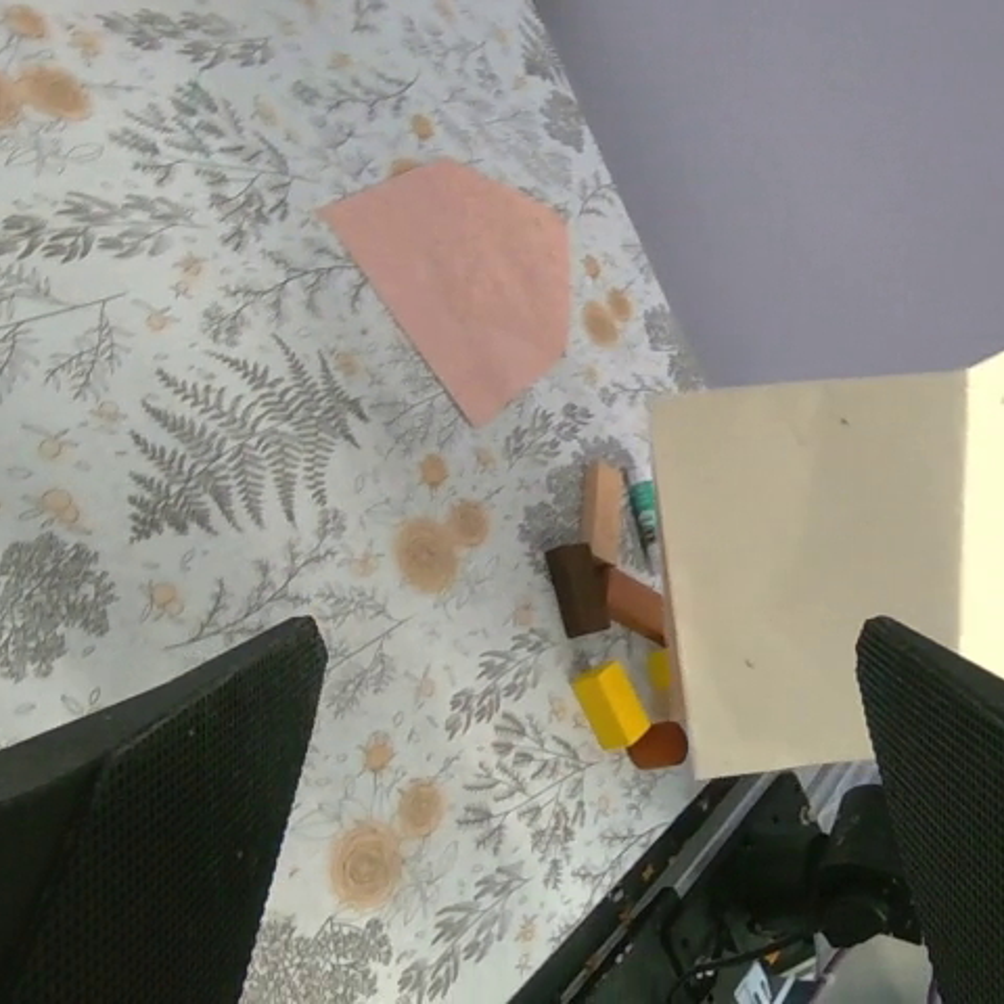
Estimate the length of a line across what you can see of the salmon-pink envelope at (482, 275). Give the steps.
Actual span ~ 16.5 cm
Edges: (408, 171), (549, 369)
Apparent span = sqrt((549 - 408)**2 + (369 - 171)**2) = 243 px
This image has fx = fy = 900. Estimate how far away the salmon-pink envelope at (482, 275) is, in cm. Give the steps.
Distance from the camera = focal length * actual span / apparent span = 900 * 16.5 / 243 = 61.1 cm
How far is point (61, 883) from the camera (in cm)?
7.7
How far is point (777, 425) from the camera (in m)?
0.20
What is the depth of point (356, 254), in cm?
55.7
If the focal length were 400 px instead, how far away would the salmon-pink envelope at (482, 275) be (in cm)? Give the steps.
Distance from the camera = focal length * actual span / apparent span = 400 * 16.5 / 243 = 27.2 cm
